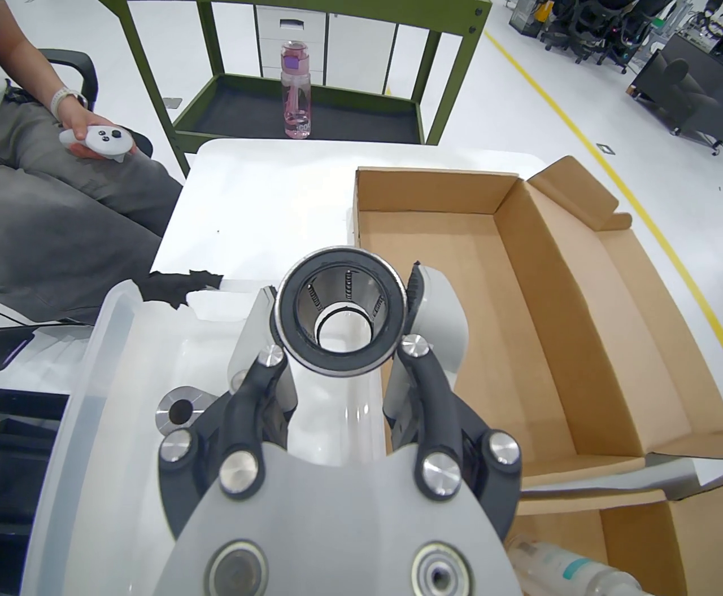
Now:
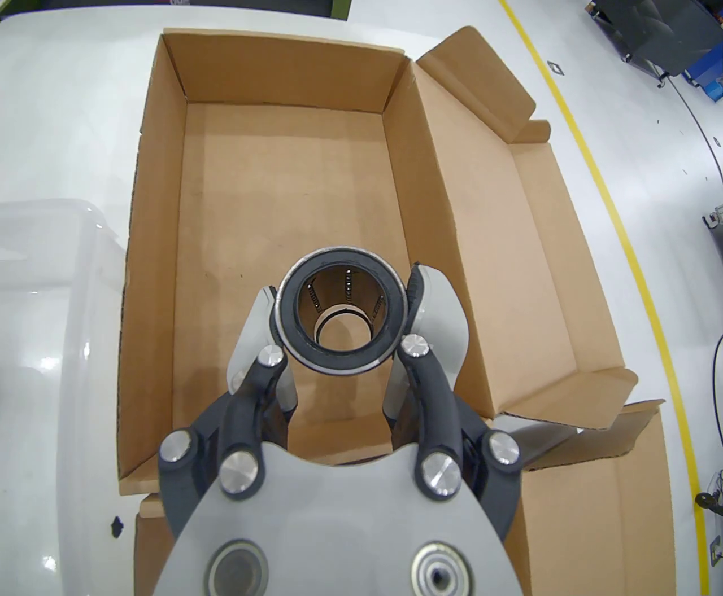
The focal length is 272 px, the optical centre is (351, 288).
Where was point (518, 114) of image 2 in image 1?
[605, 210]
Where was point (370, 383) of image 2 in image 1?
[518, 434]
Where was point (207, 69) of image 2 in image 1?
[378, 190]
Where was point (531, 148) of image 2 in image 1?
[616, 234]
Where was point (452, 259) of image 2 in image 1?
[586, 330]
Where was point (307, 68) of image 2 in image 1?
[446, 188]
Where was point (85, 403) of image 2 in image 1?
[380, 416]
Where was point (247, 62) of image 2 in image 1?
[406, 186]
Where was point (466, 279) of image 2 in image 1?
[603, 346]
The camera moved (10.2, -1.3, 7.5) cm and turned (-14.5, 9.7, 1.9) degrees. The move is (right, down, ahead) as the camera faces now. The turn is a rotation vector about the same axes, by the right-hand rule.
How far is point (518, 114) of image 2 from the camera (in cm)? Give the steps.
In image 1: (605, 210)
Lens distortion: too large to triangulate
Depth ≈ 32.0 cm
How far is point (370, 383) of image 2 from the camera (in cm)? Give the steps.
In image 1: (518, 434)
Lens distortion: too large to triangulate
Depth ≈ 22.3 cm
